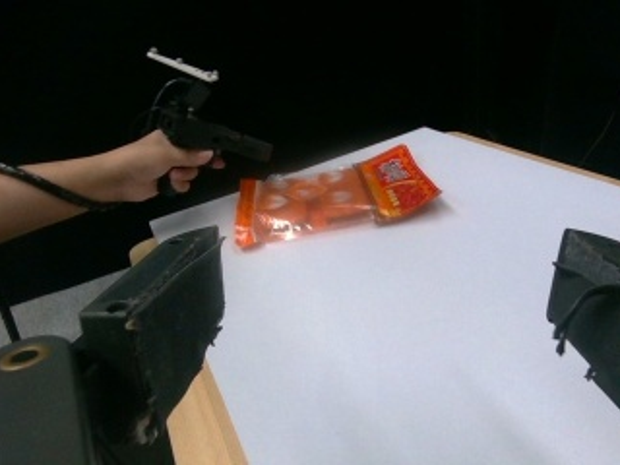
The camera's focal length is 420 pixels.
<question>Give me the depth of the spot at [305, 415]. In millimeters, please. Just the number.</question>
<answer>299</answer>
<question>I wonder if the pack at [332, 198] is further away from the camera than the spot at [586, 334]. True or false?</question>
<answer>True</answer>
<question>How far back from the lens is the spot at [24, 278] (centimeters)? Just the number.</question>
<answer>138.2</answer>
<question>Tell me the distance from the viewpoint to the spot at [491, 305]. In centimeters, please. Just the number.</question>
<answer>35.3</answer>
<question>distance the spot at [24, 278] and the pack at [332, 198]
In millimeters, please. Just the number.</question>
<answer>1260</answer>
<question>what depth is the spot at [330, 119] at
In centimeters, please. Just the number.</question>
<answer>140.2</answer>
